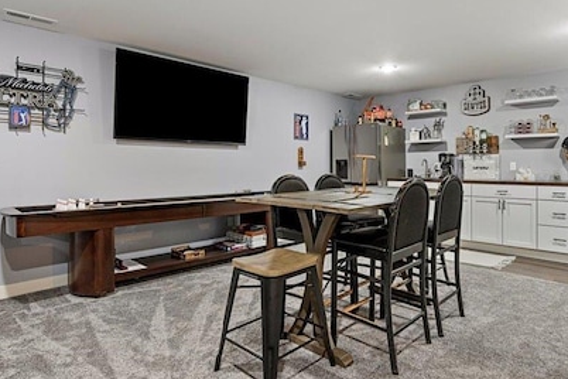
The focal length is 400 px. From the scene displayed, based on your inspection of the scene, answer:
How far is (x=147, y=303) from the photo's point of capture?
3.55 metres

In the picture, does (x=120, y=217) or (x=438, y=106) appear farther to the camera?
(x=438, y=106)

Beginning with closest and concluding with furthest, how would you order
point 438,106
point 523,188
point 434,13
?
point 434,13
point 523,188
point 438,106

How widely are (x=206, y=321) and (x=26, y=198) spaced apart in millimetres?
2083

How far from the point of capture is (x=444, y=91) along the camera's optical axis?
5.89 meters

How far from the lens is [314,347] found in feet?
8.31

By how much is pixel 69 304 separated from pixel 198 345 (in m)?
1.49

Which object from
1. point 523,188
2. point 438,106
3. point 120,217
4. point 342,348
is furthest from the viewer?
point 438,106

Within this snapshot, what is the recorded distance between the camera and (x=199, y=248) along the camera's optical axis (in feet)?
16.2

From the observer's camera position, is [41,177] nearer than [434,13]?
No

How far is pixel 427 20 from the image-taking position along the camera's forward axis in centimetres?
323

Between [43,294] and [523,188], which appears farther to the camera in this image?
[523,188]

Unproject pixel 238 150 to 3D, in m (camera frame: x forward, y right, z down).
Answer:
(5.47, -0.58, -0.53)

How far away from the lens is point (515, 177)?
5.20 m

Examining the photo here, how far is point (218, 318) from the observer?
10.3ft

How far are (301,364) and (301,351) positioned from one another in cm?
15

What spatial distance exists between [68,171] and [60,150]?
212 millimetres

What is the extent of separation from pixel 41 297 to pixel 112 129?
1667 mm

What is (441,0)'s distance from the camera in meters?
2.82

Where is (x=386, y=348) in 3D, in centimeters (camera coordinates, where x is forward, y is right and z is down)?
(253, 65, 99)

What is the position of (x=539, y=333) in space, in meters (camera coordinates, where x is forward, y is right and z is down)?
(2.64, 1.75, 0.98)

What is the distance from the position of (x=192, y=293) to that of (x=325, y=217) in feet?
5.94

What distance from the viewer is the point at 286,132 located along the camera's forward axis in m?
6.03
